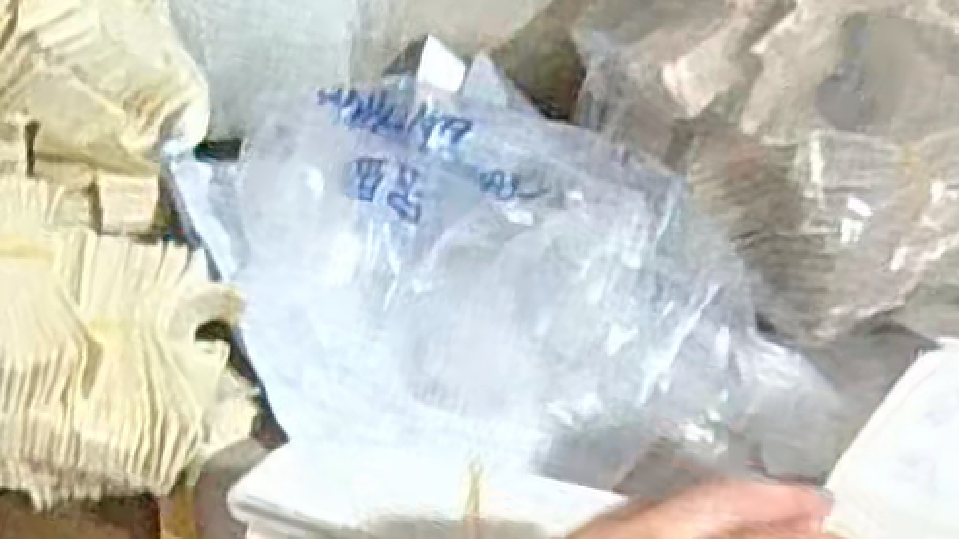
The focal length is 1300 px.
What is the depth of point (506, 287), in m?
0.63
